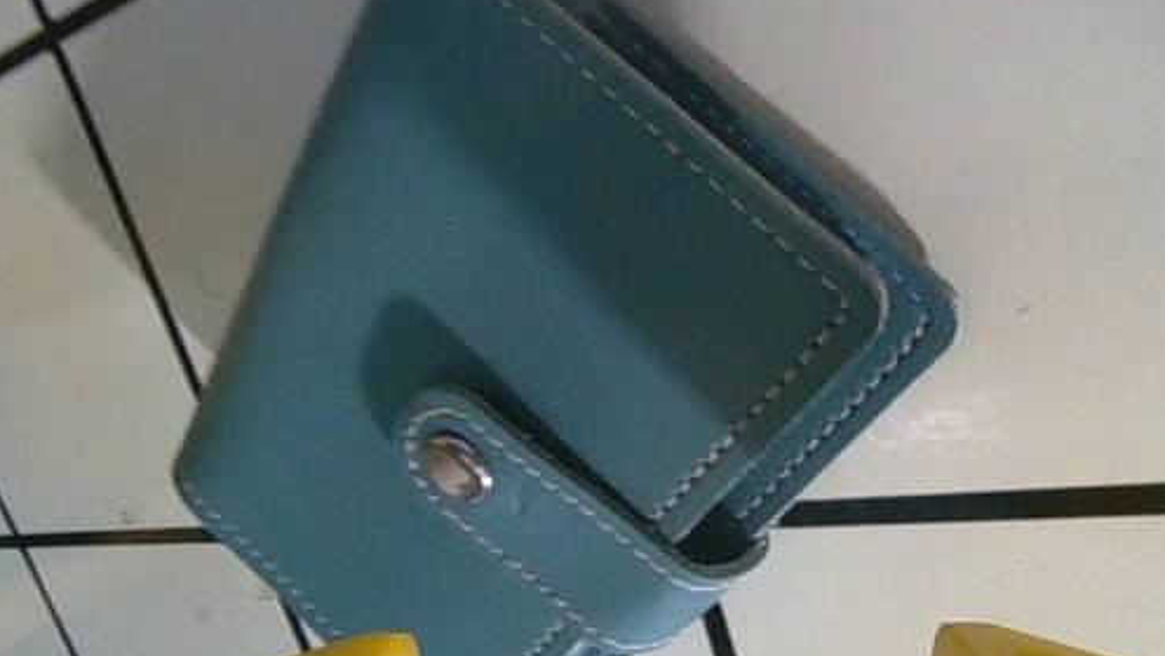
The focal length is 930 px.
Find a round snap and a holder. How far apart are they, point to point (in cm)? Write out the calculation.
Round snap: at (459, 464), depth ≈ 11.8 cm
Holder: at (560, 349), depth ≈ 11.0 cm
Offset across the image ≈ 2.0 cm
Depth offset = 11.8 − 11.0 = 0.8 cm
Distance = √(offset across the image² + depth offset²) = √(2.0² + 0.8²) = 2.2 cm
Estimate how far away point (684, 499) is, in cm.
11.0
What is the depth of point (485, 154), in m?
0.11
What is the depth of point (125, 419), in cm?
19.5
